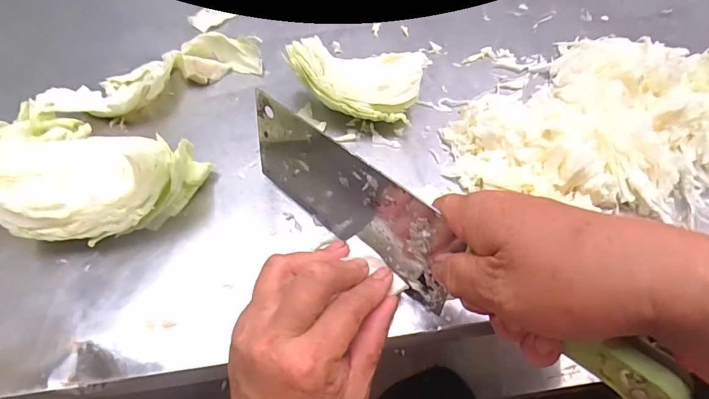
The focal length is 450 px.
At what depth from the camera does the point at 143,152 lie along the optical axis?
0.993 ft

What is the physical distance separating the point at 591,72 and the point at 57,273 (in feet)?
1.50

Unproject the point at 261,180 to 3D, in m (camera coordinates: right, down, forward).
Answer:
(-0.076, -0.016, 0.371)

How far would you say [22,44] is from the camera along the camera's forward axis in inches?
20.67

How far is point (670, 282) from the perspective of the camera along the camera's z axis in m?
0.16

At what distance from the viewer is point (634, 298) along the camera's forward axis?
16.4 cm

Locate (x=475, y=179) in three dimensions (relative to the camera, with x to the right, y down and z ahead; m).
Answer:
(0.095, -0.016, 0.355)

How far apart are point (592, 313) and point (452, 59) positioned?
354 millimetres

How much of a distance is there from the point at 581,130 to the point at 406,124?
0.14 metres

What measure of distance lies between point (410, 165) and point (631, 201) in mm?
167

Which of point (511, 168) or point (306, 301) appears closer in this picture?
point (306, 301)

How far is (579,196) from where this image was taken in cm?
33.9

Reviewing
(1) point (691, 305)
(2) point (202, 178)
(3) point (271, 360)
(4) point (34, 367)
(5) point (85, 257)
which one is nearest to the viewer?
(1) point (691, 305)

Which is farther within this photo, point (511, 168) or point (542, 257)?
point (511, 168)

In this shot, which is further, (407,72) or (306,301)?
(407,72)

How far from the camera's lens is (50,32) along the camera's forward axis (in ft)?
1.77

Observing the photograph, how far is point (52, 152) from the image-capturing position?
0.35m

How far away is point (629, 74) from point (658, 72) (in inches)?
0.86

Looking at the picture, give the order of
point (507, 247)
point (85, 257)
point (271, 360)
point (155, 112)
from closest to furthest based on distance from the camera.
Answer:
point (507, 247) → point (271, 360) → point (85, 257) → point (155, 112)

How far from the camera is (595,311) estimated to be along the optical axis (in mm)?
171

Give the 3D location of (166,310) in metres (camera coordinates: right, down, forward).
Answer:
(-0.125, 0.074, 0.301)

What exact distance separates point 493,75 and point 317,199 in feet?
0.74

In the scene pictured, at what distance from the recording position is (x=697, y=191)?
0.34m
